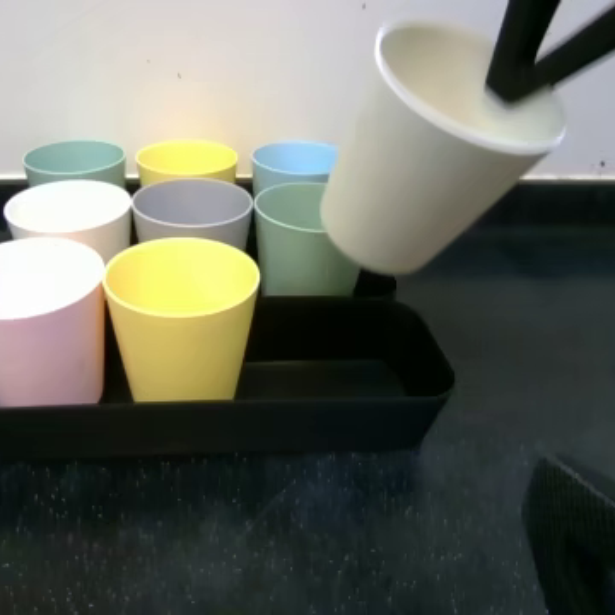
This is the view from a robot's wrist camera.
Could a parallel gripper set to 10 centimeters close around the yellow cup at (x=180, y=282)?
yes
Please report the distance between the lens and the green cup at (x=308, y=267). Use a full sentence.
The range from the camera to the green cup at (x=308, y=267) is 32.6 centimeters.
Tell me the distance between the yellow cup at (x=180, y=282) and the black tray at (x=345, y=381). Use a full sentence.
The actual distance between the yellow cup at (x=180, y=282) and the black tray at (x=345, y=381) is close to 11.8 centimeters.
